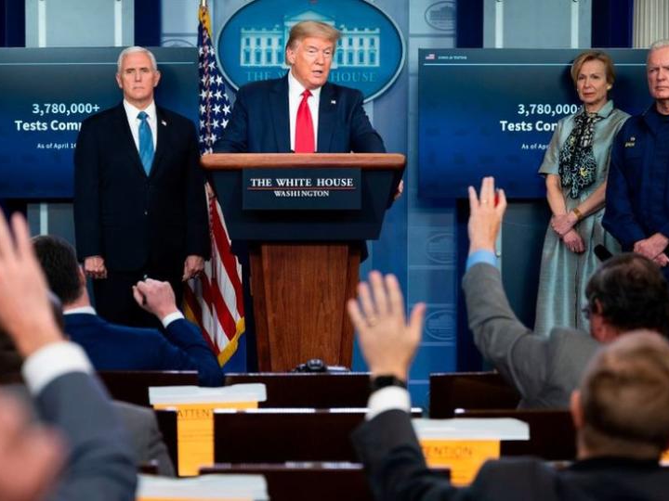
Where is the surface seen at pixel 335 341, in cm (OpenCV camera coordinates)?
(0, 32, 455)

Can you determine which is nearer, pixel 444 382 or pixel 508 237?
pixel 444 382

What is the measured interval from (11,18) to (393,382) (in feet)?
19.3

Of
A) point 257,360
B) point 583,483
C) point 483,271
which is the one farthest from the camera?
point 257,360

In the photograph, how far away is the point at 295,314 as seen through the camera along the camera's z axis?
14.9ft

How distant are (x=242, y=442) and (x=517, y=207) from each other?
16.4ft

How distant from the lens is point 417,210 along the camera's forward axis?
7567 millimetres

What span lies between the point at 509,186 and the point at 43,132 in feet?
8.28

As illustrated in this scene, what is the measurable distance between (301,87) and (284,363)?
132cm

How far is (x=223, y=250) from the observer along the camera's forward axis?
6270 mm

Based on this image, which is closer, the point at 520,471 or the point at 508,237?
the point at 520,471

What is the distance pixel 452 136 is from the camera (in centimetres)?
697

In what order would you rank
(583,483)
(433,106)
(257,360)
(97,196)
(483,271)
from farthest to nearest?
(433,106) → (97,196) → (257,360) → (483,271) → (583,483)

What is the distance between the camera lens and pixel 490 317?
2.81 meters

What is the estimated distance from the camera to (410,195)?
754 centimetres

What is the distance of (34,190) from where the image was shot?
22.4ft

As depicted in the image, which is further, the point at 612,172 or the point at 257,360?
the point at 612,172

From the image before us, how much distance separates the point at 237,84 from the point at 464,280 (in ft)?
15.7

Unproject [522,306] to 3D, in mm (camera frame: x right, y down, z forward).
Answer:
(1035, 310, 7089)

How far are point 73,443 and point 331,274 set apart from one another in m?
3.24

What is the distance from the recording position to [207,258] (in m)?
5.98

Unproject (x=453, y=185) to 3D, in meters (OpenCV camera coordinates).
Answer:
(0.65, -0.36, 7.00)

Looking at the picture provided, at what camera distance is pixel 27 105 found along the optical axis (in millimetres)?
6789
